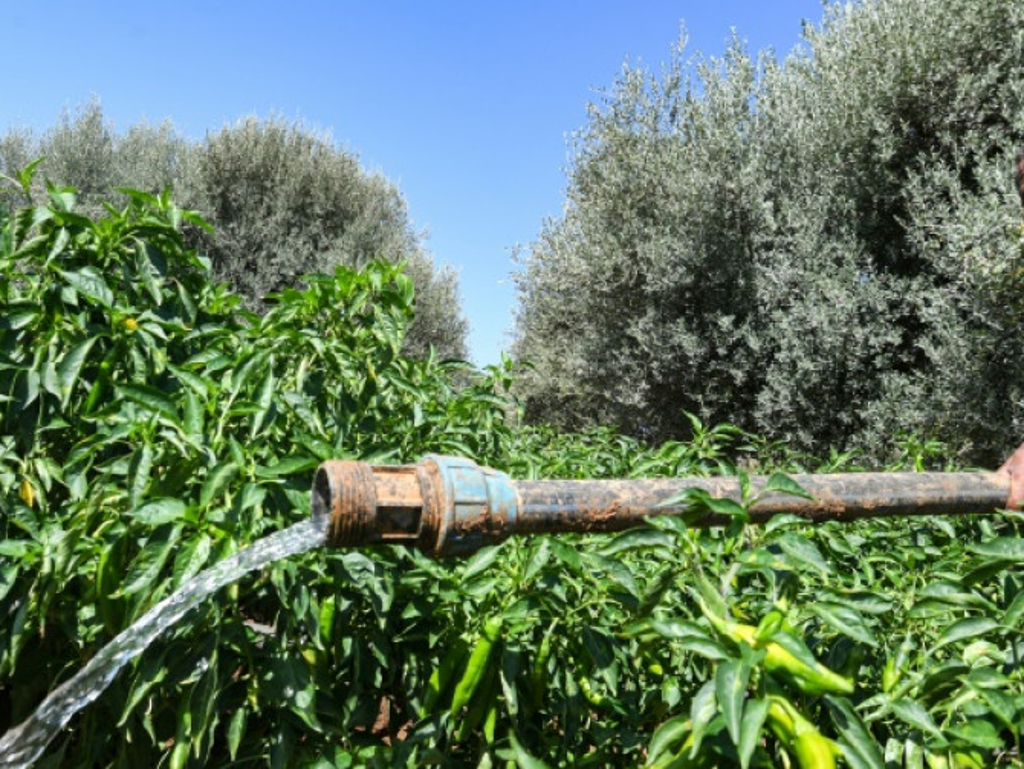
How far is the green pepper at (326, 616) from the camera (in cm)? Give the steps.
Opposite edges: (328, 596), (323, 643)
Actual span ~ 7.7 cm
Span in pixels = sqrt((328 - 323)**2 + (643 - 596)**2) = 47 px
Focal length ~ 900 px
Depth = focal length * actual span / span in pixels = 900 * 7.7 / 47 = 147.4 cm
